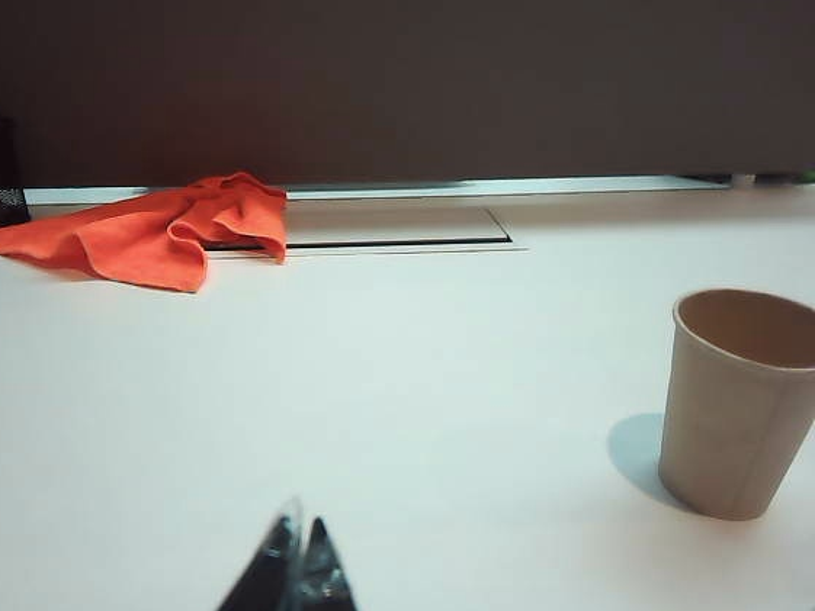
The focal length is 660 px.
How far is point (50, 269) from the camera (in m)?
0.576
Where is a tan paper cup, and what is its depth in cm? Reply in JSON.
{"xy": [743, 373], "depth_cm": 27.6}
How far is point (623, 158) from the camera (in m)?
0.745
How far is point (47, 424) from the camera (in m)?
0.383
